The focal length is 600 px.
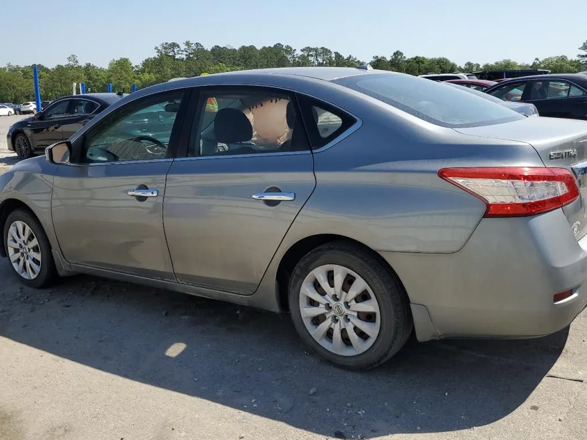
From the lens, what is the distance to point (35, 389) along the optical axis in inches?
138

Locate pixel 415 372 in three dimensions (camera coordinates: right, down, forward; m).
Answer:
(0.71, 0.89, 3.51)

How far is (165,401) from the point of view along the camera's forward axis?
3.32 metres

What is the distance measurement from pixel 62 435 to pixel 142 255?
1.51m

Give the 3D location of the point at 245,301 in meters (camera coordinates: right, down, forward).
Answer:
(-0.31, 0.52, 3.88)

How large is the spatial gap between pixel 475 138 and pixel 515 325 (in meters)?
0.97

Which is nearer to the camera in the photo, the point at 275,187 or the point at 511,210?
the point at 511,210

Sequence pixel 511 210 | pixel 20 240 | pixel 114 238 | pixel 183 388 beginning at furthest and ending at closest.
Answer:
pixel 20 240, pixel 114 238, pixel 183 388, pixel 511 210

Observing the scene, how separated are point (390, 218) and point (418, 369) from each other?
1.01 metres

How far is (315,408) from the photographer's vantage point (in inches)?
125

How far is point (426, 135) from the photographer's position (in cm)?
316

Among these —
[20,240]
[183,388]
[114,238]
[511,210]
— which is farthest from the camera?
[20,240]

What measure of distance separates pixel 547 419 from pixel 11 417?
2.78 meters

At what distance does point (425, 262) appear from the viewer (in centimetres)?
309

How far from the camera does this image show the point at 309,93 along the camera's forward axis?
362 centimetres

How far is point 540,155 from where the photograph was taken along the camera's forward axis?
9.72 ft

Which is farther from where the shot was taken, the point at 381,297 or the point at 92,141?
the point at 92,141

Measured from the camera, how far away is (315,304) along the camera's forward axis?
3596 mm

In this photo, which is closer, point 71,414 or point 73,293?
point 71,414

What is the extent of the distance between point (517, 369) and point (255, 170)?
193 cm

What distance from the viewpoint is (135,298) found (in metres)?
4.92

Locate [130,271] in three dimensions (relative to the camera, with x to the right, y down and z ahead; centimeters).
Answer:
(-119, 38, 443)

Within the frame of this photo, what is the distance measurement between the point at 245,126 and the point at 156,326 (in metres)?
1.60
